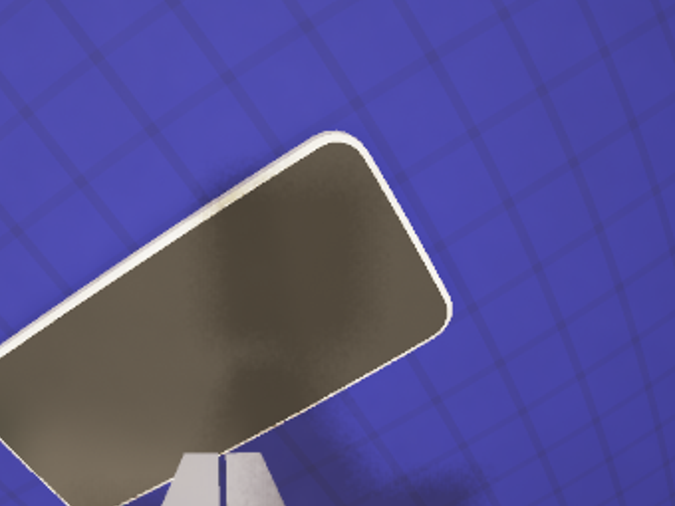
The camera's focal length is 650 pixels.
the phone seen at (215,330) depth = 19.7 centimetres.
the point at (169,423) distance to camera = 20.8 centimetres.
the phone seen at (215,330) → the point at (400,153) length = 7.9 centimetres.
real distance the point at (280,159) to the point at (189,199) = 3.0 centimetres.
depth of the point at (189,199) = 18.9 centimetres.
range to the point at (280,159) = 18.5 centimetres.
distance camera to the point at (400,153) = 19.5 centimetres.
